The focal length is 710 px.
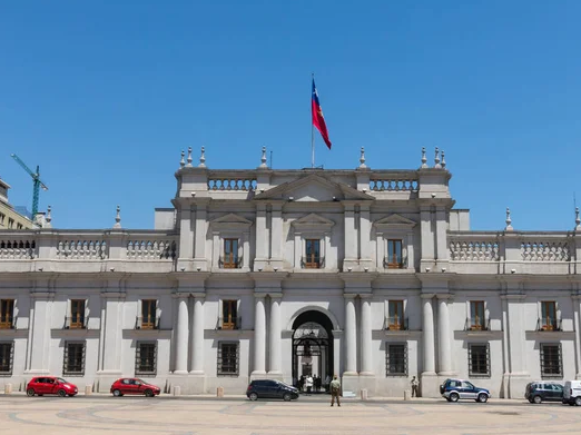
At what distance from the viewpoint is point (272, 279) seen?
5198 cm

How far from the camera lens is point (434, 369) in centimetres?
5069

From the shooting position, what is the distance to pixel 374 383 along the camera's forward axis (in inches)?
1984

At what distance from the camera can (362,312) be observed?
51.7 m

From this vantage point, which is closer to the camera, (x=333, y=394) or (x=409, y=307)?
(x=333, y=394)

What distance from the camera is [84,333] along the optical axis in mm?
52232

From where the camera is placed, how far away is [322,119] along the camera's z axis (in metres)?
55.8

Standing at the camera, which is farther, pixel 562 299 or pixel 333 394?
pixel 562 299

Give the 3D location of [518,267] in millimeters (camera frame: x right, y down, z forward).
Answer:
(16838, 3706, 52599)

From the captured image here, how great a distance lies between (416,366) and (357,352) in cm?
436

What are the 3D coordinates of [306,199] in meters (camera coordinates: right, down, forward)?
(1.21, -1.34, 53.61)

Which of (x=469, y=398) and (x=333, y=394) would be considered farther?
(x=469, y=398)

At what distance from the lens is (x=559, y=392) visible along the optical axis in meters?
45.2

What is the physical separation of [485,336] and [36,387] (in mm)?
31446

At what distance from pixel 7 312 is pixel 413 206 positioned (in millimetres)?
31293

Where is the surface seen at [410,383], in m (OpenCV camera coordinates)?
(8.54, 11.83, 50.66)

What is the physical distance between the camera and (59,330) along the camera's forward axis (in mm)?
52308

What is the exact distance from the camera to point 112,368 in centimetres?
5137

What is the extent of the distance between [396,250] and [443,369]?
929 centimetres

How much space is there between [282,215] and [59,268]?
674 inches

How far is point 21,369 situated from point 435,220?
106ft
